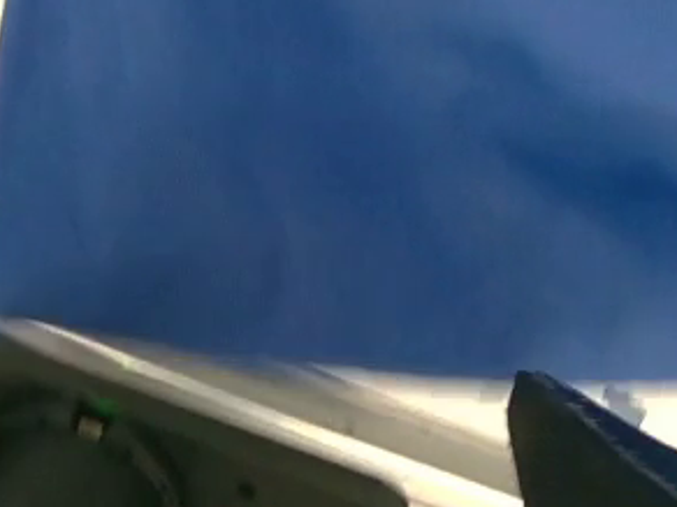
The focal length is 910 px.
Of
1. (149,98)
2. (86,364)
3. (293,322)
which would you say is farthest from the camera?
(86,364)

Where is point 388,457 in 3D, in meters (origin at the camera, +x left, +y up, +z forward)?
(-0.015, -0.062, 0.275)

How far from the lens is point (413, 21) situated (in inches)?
7.41

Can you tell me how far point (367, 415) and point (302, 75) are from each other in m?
0.113

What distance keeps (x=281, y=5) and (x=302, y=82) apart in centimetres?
1.8

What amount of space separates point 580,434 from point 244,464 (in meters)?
0.180

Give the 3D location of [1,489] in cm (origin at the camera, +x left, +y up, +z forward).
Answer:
(8.8, -6.2, 23.3)

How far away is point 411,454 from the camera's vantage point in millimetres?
274

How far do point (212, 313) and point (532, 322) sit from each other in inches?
3.27

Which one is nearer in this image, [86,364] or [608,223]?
[608,223]

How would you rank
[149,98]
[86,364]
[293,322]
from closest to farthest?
[149,98] → [293,322] → [86,364]

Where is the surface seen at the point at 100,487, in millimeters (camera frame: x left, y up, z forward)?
(66, -64, 247)

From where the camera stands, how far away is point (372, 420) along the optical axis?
270mm

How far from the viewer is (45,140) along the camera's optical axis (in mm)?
213

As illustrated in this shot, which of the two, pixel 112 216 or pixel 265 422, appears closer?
pixel 112 216

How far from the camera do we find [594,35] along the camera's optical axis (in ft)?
0.608

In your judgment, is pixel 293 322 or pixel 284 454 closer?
pixel 293 322

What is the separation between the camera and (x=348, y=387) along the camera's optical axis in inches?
10.44

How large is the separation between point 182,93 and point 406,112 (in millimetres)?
51

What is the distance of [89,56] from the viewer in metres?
0.200

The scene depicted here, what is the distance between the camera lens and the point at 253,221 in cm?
22.1

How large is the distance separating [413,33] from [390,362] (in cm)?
8.9

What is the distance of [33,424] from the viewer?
253 mm
